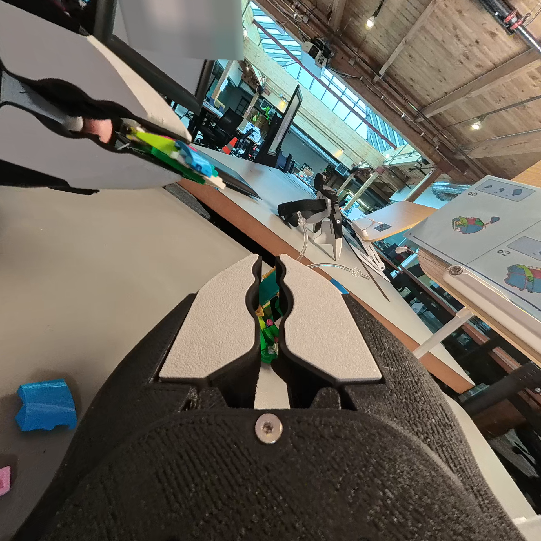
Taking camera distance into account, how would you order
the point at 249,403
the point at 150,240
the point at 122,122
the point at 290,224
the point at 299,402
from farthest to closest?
the point at 290,224 → the point at 150,240 → the point at 299,402 → the point at 249,403 → the point at 122,122

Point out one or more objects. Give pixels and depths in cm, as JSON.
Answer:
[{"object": "open instruction booklet", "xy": [497, 234], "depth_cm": 24.6}, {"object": "sub-assembly", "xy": [164, 146], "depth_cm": 11.1}, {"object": "blue block", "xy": [46, 404], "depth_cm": 10.0}, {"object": "model", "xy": [268, 336], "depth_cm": 21.9}]

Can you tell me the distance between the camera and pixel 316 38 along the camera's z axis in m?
4.258

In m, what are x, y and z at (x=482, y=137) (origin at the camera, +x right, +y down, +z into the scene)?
(4.063, -2.537, 4.344)

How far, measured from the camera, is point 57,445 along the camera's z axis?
0.098 m

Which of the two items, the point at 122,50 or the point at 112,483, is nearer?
the point at 112,483

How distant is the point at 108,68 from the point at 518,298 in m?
0.333

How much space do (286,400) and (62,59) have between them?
0.250m

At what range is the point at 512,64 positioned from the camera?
2.755 meters

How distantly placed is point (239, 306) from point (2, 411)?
0.363 feet

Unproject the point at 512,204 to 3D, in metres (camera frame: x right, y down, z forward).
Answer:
(0.274, -0.075, 0.257)

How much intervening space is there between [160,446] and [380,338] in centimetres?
6.7

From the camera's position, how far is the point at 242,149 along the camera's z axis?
4.816m

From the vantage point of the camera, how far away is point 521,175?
0.901 ft

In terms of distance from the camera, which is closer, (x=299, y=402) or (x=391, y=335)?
(x=391, y=335)

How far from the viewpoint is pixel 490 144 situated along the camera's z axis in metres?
4.195

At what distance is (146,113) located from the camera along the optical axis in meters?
0.111

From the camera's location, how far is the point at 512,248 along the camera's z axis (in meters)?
0.228
